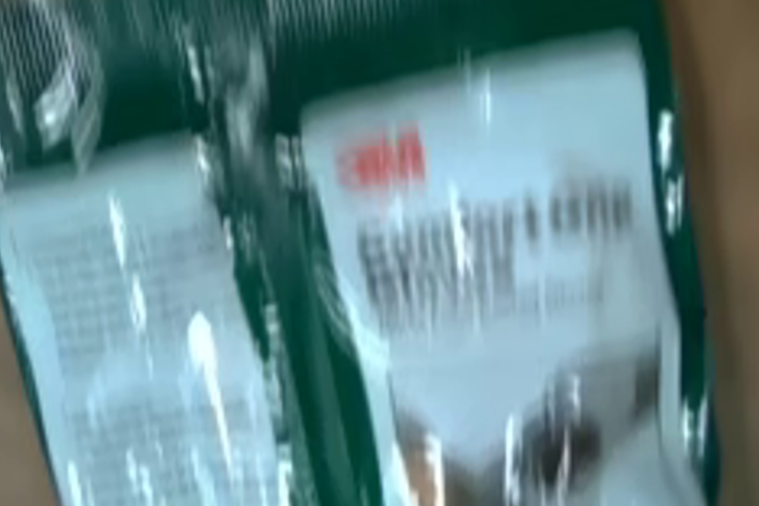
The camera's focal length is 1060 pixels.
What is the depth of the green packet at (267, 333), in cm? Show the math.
True span ≈ 12.9 cm
Edges: (26, 376), (694, 259)
Span in the image = √((694 - 26)² + (376 - 259)²) = 678 px
Distance from the camera = focal length · true span / span in the image = 1060 · 12.9 / 678 = 20.2 cm
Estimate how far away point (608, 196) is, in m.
0.179
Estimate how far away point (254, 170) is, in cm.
19.0
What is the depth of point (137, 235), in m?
0.197
